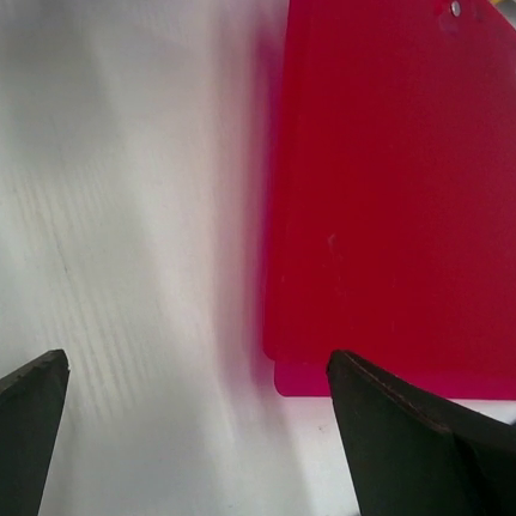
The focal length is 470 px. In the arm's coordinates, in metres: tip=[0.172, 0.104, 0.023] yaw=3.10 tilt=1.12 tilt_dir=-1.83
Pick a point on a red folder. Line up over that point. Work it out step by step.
Red folder: pixel (424, 228)
Going straight down, the gripper lands at: (153, 372)
Offset right in the image ≈ 0.144 m
Offset up in the image ≈ 0.077 m
Image right, in the arm's axes = (cos(yaw), sin(yaw)) = (cos(3.10), sin(3.10)) = (-0.999, 0.042)
Image up, in the arm's axes = (-sin(yaw), cos(yaw)) = (-0.042, -0.999)
Move = offset right × image right + offset up × image up = 0.144 × (-0.999, 0.042) + 0.077 × (-0.042, -0.999) = (-0.147, -0.071) m
Goal = tip + move = (0.172, 0.104) + (-0.147, -0.071) = (0.025, 0.033) m
Length of the move = √((-0.147)² + (-0.071)²) = 0.163 m
Lined up before moving (within 0.02 m)? 0.163 ≥ 0.02, so no
